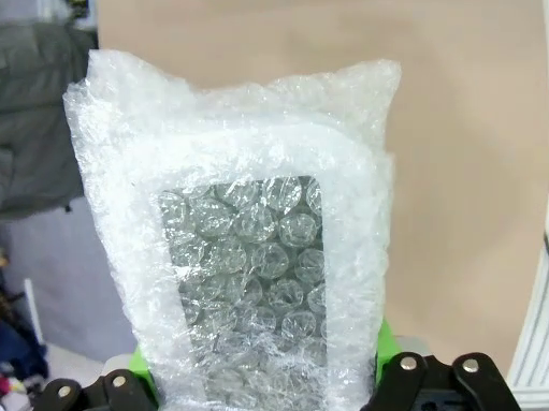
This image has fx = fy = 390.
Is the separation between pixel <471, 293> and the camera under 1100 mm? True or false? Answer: True
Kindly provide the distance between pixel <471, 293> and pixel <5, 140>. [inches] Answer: 26 in
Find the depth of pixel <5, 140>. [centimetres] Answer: 46 cm
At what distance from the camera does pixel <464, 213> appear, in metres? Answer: 0.42 m
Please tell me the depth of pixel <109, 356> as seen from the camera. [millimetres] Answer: 2143 mm
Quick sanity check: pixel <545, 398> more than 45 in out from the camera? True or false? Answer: False
